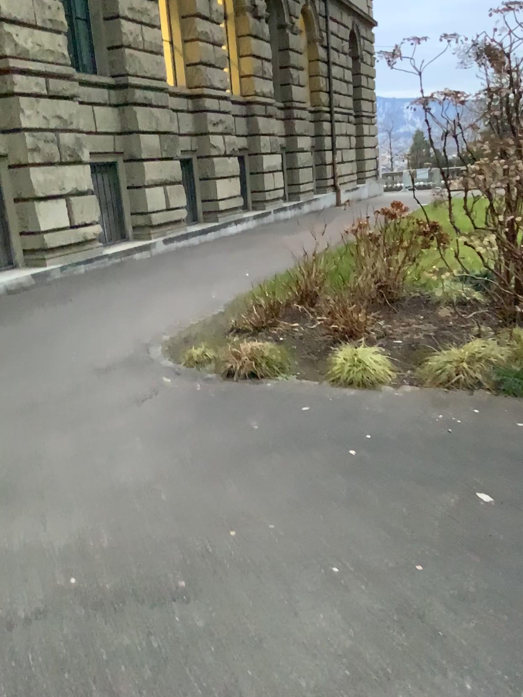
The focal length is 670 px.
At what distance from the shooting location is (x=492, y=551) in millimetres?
2649

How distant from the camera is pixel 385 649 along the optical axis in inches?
85.7

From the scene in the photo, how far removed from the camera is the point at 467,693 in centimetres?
199

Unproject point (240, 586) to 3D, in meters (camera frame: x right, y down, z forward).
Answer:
(-0.08, 0.90, 2.55)

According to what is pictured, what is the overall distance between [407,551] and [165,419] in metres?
2.01

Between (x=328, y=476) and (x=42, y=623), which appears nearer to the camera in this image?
(x=42, y=623)

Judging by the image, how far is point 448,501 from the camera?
304 centimetres

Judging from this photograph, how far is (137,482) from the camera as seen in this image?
3435 mm

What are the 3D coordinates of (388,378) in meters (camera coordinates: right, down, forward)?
(0.88, 0.21, 4.62)

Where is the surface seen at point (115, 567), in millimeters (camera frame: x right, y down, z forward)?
(-592, 885, 2724)

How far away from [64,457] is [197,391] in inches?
46.7

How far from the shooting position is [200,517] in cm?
306

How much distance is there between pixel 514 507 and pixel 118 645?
5.77 ft

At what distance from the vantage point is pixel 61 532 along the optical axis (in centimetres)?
302

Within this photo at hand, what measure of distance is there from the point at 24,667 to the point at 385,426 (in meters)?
2.37

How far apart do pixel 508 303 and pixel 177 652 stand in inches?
133

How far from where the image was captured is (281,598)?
8.06ft

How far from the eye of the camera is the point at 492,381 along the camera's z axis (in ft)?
14.4

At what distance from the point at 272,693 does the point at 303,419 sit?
217cm
